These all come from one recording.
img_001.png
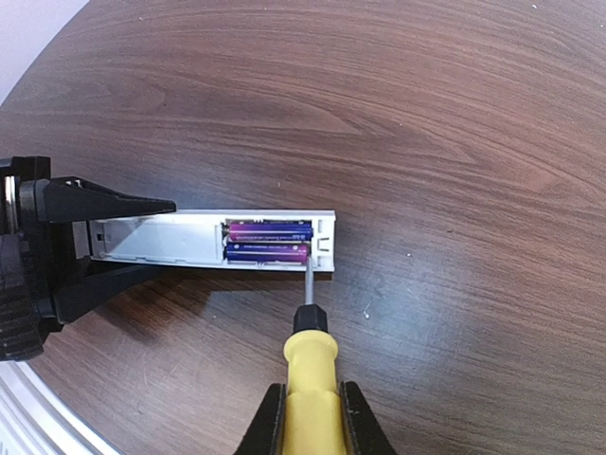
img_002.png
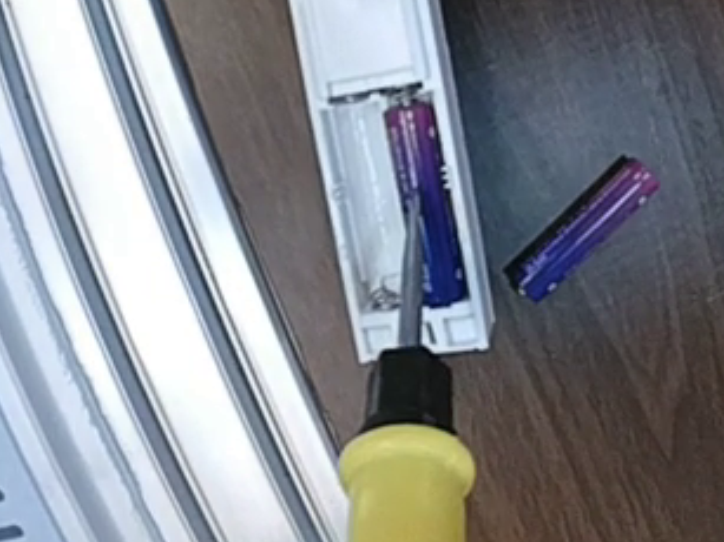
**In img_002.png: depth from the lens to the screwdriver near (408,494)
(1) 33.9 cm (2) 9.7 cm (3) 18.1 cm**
(2) 9.7 cm

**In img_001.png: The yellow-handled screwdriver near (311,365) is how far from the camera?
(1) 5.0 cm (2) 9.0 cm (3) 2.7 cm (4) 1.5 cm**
(2) 9.0 cm

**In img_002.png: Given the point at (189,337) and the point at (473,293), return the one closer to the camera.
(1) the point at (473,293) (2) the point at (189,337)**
(1) the point at (473,293)

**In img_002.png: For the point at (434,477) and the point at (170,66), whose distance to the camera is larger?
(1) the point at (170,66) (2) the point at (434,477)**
(1) the point at (170,66)

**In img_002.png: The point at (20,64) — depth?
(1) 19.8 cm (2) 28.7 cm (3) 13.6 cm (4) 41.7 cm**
(1) 19.8 cm

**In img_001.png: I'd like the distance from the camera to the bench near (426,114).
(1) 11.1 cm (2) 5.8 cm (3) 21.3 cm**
(3) 21.3 cm

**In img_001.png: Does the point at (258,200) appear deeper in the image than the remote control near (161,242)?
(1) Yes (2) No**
(1) Yes

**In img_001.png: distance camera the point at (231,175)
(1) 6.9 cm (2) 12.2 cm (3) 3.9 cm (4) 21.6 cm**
(4) 21.6 cm

